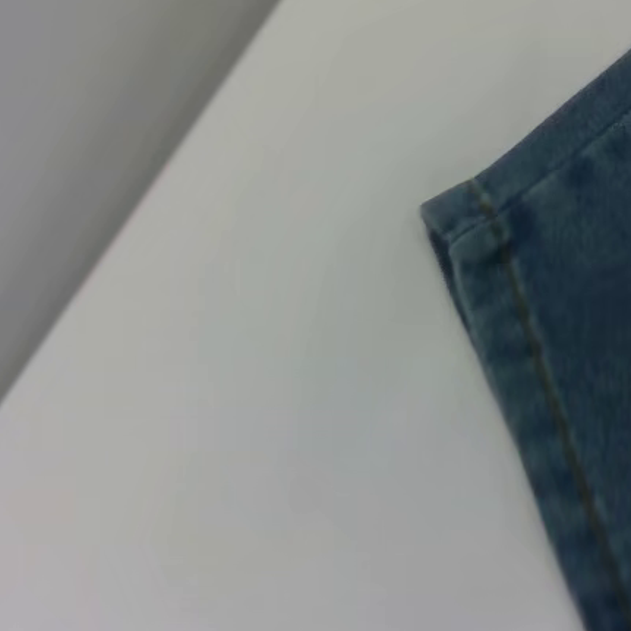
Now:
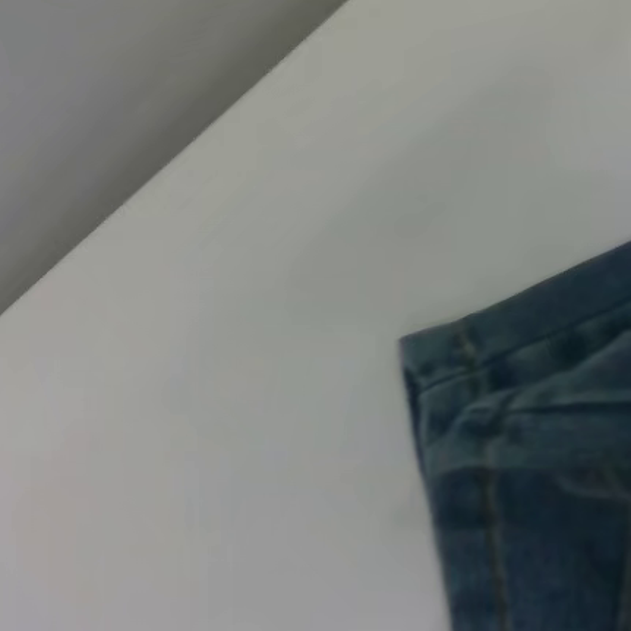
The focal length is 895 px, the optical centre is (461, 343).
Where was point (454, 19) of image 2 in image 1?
out of view
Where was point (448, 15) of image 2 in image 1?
out of view
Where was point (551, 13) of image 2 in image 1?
out of view
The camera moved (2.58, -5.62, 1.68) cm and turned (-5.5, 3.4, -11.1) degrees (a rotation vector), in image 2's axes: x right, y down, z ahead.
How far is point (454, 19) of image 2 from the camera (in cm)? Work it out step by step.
Same point in image 1: out of view, so can't triangulate
Depth ~ 23.6 cm
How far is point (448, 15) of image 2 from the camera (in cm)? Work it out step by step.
Same point in image 1: out of view, so can't triangulate
Depth ~ 23.7 cm
